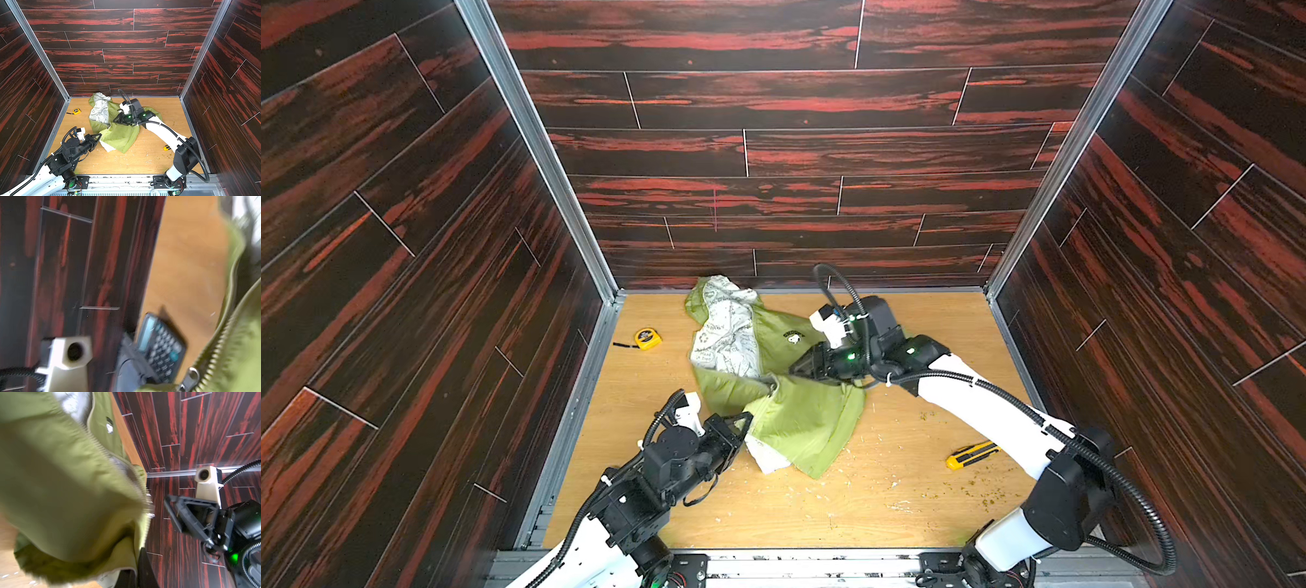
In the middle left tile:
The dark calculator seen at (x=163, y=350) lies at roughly 20 inches from the camera.
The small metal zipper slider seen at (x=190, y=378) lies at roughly 7 inches from the camera.
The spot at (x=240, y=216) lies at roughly 10 inches from the camera.
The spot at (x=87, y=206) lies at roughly 24 inches from the camera.
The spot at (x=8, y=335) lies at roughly 25 inches from the camera.
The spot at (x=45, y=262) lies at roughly 24 inches from the camera.
